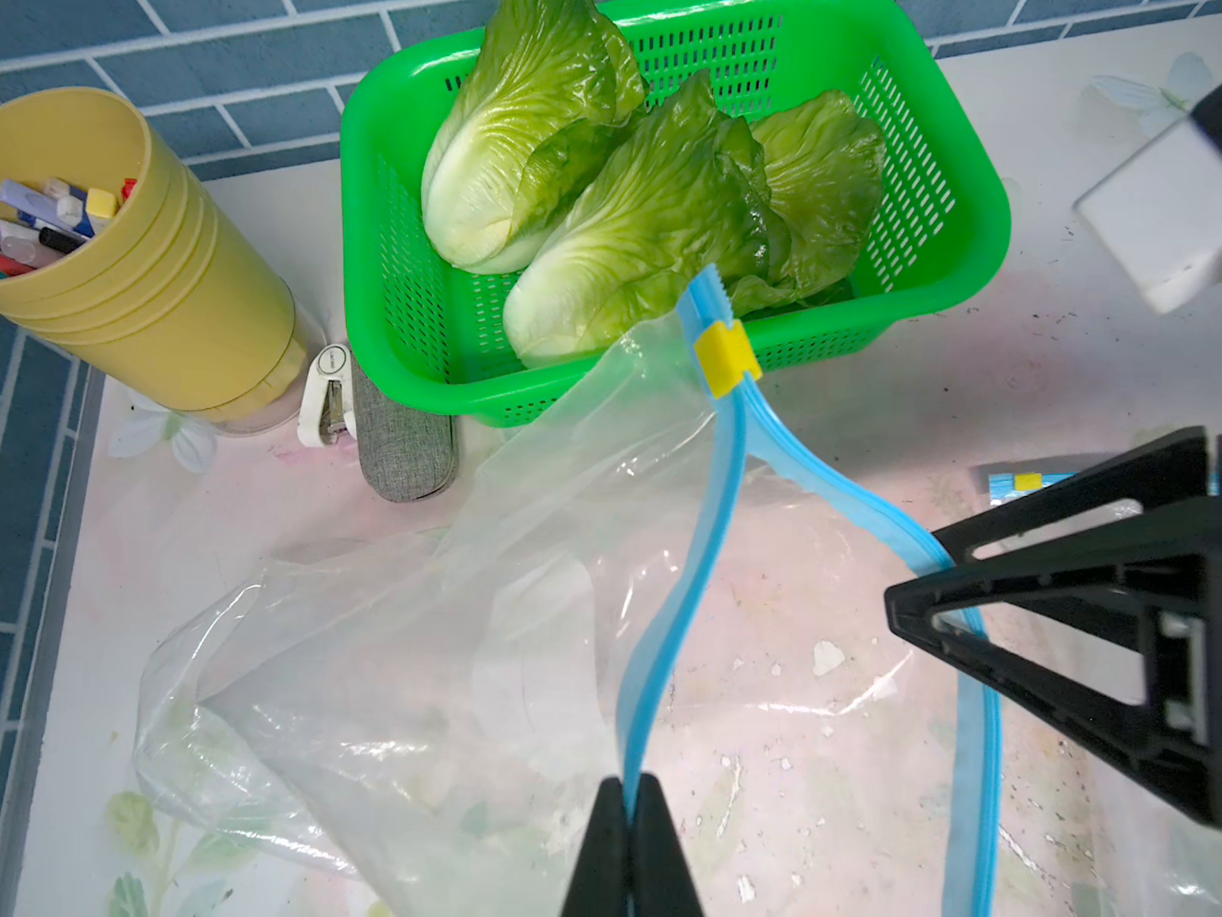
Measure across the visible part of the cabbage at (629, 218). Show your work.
True span ≈ 13.4 cm
Opposite edges: (534, 259), (764, 162)
Span in the image = √((764 − 534)² + (259 − 162)²) = 250 px
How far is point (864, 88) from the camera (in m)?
0.36
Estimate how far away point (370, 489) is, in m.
0.35
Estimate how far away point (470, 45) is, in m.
0.34
